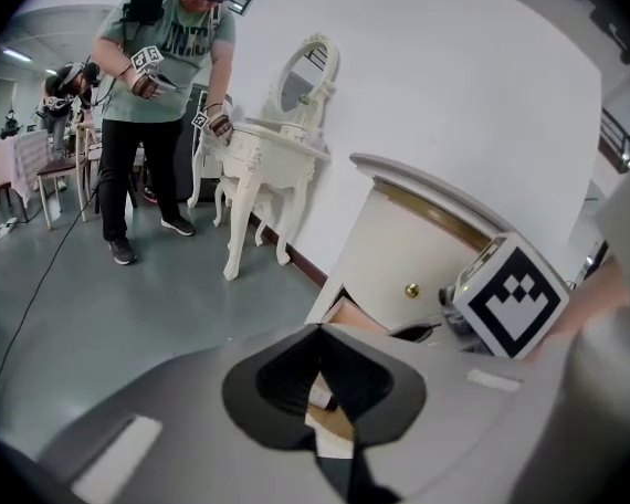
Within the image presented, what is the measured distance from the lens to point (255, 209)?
1480 millimetres

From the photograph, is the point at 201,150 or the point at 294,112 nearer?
the point at 294,112

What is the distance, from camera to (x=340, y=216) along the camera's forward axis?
939mm

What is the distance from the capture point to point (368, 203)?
0.38m

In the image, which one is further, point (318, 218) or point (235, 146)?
point (318, 218)

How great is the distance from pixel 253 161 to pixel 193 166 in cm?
103.2

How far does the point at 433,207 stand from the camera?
0.24 metres

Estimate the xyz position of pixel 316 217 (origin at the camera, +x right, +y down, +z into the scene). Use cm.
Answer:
(1.0, -22.2, 104.3)

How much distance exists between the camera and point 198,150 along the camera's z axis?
42.86 inches

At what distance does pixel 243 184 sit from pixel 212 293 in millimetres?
570

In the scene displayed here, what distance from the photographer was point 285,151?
69.0 centimetres

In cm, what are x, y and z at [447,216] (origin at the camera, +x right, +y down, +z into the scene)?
(22.1, -5.9, 23.1)

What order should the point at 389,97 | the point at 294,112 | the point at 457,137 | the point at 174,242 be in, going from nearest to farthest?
the point at 457,137
the point at 389,97
the point at 294,112
the point at 174,242

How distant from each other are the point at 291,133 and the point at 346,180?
0.41 metres

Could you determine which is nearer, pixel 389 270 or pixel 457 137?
pixel 389 270

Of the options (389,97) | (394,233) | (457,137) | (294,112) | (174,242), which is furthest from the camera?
(174,242)

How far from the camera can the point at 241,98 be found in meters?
1.31

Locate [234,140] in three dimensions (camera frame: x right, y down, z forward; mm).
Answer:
(-381, -519, 654)

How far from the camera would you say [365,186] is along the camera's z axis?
0.81 meters

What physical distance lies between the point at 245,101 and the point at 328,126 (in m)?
1.19

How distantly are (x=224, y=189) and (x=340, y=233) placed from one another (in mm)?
844

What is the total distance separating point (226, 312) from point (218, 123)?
88.8 cm

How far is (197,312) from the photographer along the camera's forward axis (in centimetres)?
66.9
